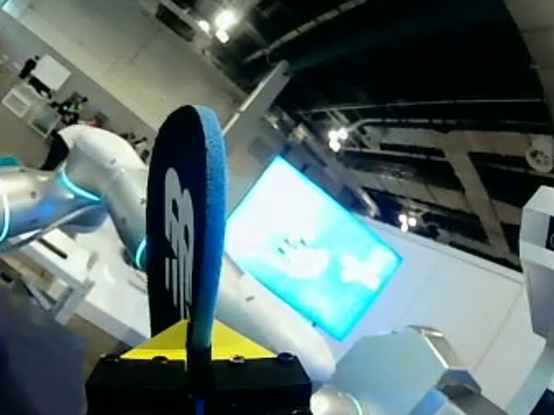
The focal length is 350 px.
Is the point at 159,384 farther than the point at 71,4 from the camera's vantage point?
No

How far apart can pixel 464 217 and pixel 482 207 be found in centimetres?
65.2

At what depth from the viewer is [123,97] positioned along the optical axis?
735.7 cm

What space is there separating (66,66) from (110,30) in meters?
1.50

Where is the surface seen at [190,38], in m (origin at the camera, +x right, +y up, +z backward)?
(-2.004, 4.223, -7.734)

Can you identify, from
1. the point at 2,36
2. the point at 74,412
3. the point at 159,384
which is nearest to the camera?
the point at 159,384

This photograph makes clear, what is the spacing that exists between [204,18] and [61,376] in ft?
27.61

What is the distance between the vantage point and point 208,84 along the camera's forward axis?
8.12 m

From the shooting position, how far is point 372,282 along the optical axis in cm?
202.0

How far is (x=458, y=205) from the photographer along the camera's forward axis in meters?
7.11

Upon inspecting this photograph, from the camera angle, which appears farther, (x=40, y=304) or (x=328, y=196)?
(x=328, y=196)

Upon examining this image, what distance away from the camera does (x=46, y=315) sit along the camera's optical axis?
85.9 centimetres

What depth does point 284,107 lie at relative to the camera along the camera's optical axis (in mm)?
8556

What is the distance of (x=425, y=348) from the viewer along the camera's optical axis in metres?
0.48

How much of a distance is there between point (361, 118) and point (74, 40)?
7046mm

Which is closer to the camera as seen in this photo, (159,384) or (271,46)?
(159,384)

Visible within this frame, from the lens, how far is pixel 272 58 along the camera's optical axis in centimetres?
749.7

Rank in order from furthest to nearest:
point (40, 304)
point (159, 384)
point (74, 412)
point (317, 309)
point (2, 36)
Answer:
point (2, 36) → point (317, 309) → point (40, 304) → point (74, 412) → point (159, 384)

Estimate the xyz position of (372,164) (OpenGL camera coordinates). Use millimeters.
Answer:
(2361, 994, -8200)

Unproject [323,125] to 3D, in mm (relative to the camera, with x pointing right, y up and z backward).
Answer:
(1190, 1975, -8327)

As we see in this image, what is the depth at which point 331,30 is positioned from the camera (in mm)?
5797

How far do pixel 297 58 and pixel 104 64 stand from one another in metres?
4.59

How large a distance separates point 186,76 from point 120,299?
6.57 metres
